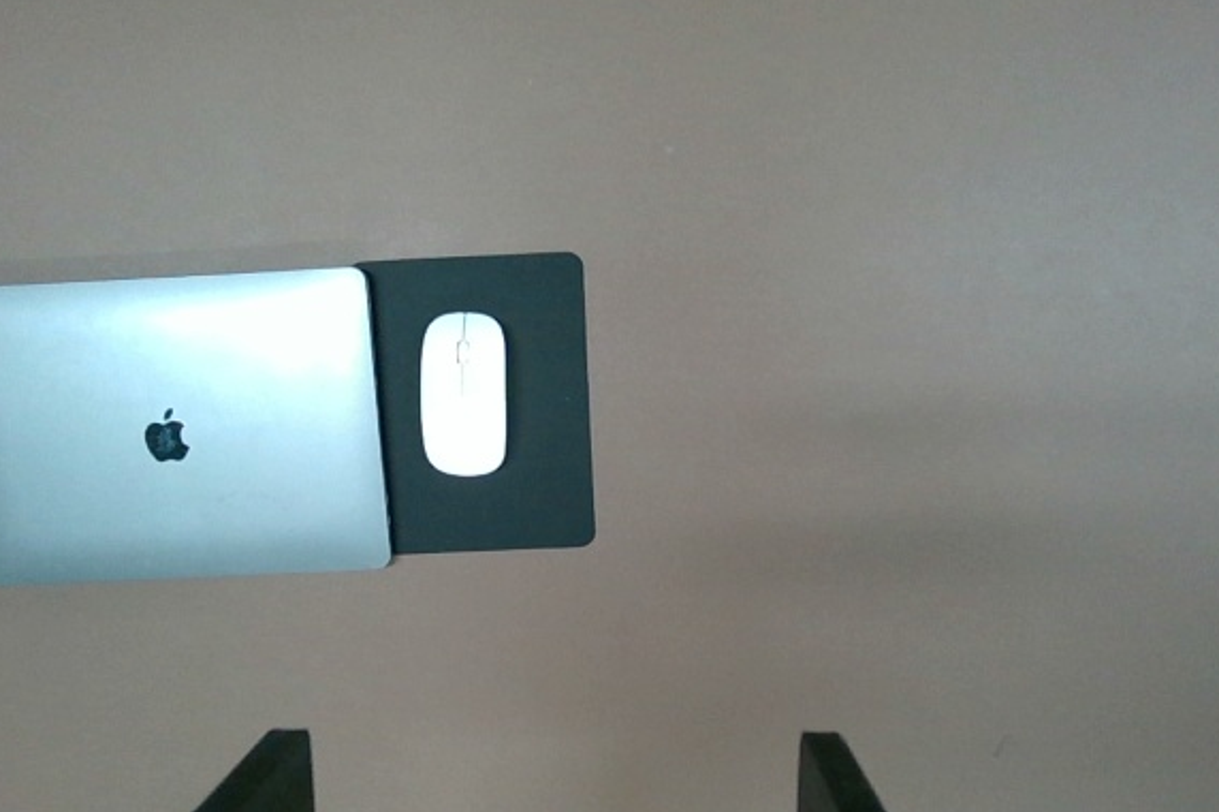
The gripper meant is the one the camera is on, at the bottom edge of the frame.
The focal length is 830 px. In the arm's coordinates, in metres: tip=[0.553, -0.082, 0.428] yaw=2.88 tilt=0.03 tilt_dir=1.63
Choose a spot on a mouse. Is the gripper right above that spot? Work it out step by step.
Mouse: pixel (466, 389)
Spot straight below the gripper: (587, 480)
Offset right in the image ≈ -0.082 m
Offset up in the image ≈ 0.067 m
Image right, in the arm's axes = (cos(yaw), sin(yaw)) = (cos(2.88), sin(2.88)) = (-0.966, 0.259)
Image up, in the arm's axes = (-sin(yaw), cos(yaw)) = (-0.259, -0.966)
Move = offset right * image right + offset up * image up = -0.082 * (-0.966, 0.259) + 0.067 * (-0.259, -0.966) = (0.062, -0.086) m
New position = tip + move = (0.553, -0.082) + (0.062, -0.086) = (0.615, -0.168) m
Length of the move = sqrt(0.062^2 + (-0.086)^2) = 0.106 m
Lined up (within 0.02 m)? 0.106 >= 0.02, so no
